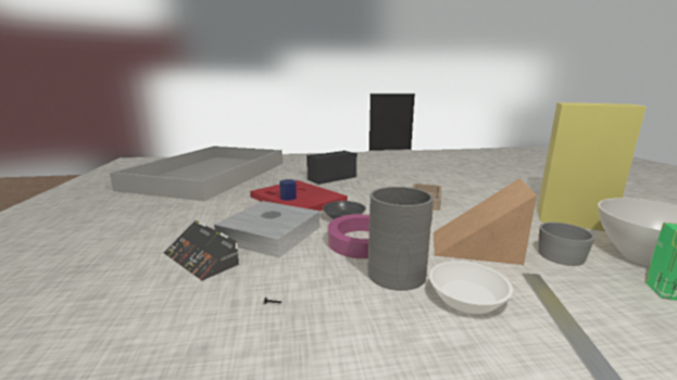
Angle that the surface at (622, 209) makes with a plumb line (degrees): 21°
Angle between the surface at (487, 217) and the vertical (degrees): 50°
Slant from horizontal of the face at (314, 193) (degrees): 0°
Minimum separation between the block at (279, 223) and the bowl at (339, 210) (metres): 0.021 m
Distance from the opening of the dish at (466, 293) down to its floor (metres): 0.018 m
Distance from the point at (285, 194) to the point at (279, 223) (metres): 0.143 m
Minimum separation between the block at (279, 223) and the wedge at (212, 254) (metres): 0.015 m
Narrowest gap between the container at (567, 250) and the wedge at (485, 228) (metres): 0.025 m
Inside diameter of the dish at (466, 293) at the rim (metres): 0.079 m
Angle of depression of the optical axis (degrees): 17°
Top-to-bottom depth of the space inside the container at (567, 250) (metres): 0.035 m
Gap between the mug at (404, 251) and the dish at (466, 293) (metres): 0.007 m
